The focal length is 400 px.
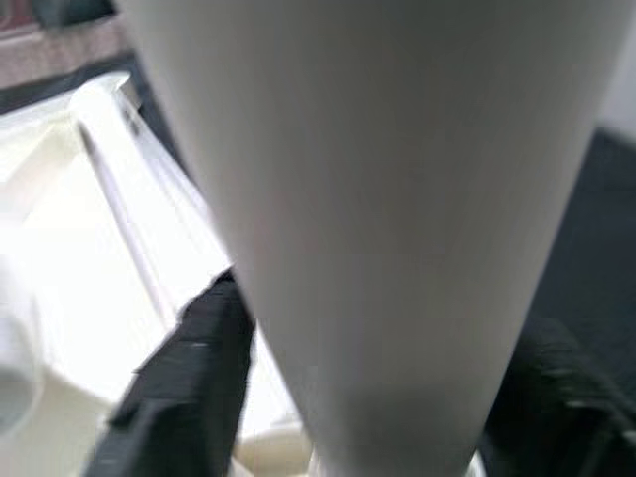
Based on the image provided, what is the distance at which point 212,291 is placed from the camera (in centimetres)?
8.1

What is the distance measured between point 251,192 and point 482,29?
0.03 meters

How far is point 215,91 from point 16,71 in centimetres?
110.6

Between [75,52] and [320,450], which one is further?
[75,52]

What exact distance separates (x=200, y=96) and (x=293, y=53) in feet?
0.04

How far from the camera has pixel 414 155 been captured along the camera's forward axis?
0.125ft

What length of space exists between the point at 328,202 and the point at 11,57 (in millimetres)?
1112

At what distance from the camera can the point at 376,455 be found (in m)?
0.07

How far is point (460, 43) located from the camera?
3.3cm

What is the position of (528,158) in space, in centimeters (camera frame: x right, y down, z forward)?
(2.1, -0.8, 4.0)

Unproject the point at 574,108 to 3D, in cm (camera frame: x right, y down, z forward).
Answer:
(2.5, -1.2, 3.9)

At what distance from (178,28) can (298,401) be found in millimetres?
60

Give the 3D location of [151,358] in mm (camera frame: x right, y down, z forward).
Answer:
(-27, 20, 64)

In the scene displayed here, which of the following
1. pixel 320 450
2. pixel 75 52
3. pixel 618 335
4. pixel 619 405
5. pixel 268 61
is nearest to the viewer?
pixel 268 61

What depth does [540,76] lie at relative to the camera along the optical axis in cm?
3.5

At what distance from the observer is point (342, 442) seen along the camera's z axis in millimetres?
70

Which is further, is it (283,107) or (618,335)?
(618,335)

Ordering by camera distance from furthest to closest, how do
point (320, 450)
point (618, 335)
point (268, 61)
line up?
point (618, 335) → point (320, 450) → point (268, 61)

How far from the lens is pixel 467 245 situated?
0.147 ft

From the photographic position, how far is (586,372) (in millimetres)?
61

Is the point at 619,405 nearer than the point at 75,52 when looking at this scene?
Yes

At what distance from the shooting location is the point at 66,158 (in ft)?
1.25
